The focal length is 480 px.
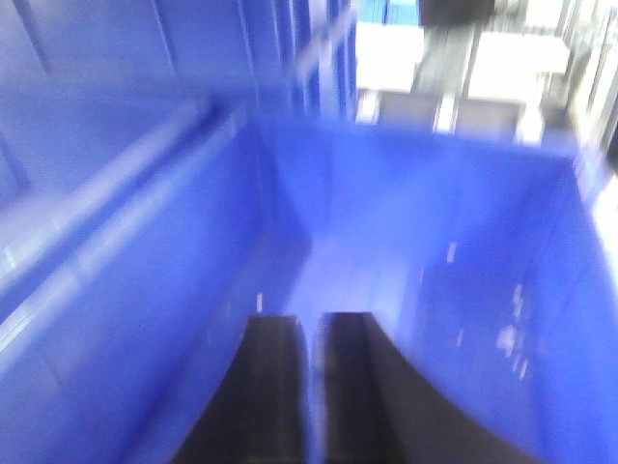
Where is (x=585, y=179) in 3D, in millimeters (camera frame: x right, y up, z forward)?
(231, 30, 401)

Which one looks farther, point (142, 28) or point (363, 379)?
point (142, 28)

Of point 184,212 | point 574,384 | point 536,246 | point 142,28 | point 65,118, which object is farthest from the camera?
point 65,118

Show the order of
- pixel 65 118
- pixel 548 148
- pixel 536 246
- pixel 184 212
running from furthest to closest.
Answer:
pixel 65 118, pixel 536 246, pixel 548 148, pixel 184 212

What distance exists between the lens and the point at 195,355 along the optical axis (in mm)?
454

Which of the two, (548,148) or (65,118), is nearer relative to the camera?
(548,148)

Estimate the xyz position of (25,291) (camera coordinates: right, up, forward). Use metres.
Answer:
(-0.185, -0.050, 0.316)

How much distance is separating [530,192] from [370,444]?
1.494 feet

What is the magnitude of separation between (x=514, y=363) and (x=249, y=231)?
303 millimetres

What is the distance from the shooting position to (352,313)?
0.112 meters

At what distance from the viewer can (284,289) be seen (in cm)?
52.4

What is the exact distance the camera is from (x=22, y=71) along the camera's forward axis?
59.8cm

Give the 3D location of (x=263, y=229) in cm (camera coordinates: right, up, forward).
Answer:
(-5.5, -1.7, 58.6)

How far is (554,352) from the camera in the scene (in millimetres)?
399

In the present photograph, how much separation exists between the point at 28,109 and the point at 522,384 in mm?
621

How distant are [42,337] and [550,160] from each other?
435 mm

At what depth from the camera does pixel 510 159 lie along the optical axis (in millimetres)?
462

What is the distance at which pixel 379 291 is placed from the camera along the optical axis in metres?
0.520

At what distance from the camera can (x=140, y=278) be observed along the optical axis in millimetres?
359

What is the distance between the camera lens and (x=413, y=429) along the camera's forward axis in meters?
0.071

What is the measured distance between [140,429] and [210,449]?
0.369 metres

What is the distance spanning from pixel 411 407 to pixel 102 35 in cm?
57.2

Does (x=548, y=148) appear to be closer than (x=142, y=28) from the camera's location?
Yes
